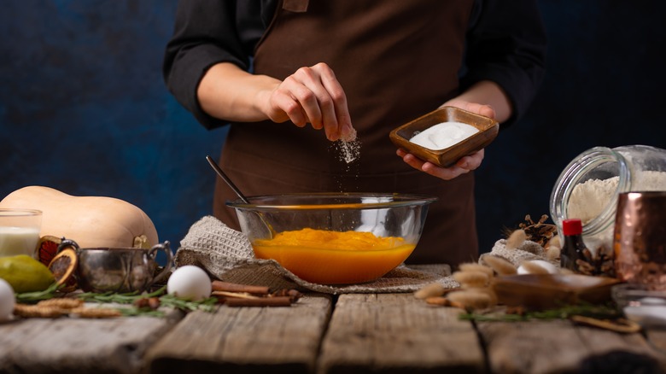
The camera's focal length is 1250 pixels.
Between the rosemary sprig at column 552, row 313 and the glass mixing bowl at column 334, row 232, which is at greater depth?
glass mixing bowl
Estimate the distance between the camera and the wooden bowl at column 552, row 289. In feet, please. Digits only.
4.4
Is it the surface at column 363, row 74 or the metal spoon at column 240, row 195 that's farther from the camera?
surface at column 363, row 74
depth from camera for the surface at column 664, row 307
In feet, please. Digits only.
4.2
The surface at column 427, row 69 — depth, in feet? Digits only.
6.5
